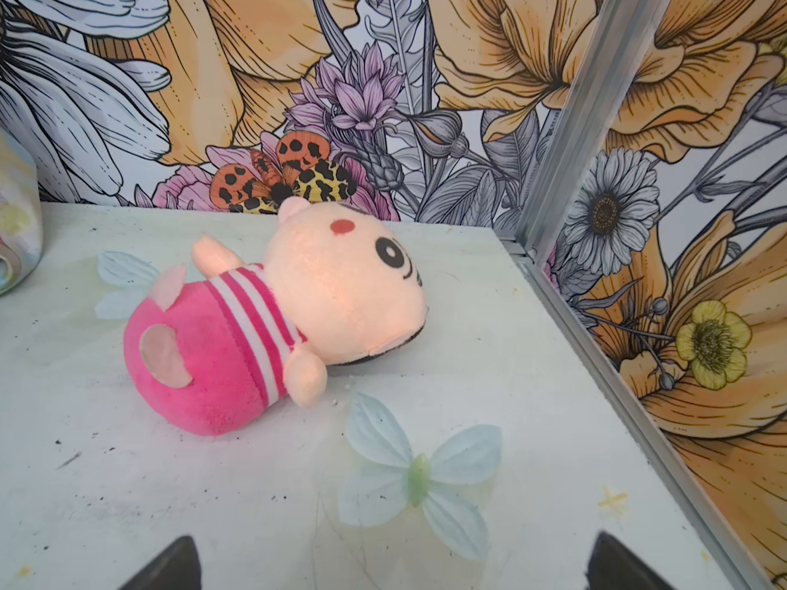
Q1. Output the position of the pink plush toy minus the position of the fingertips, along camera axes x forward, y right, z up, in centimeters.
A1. (10.7, -8.1, 4.6)

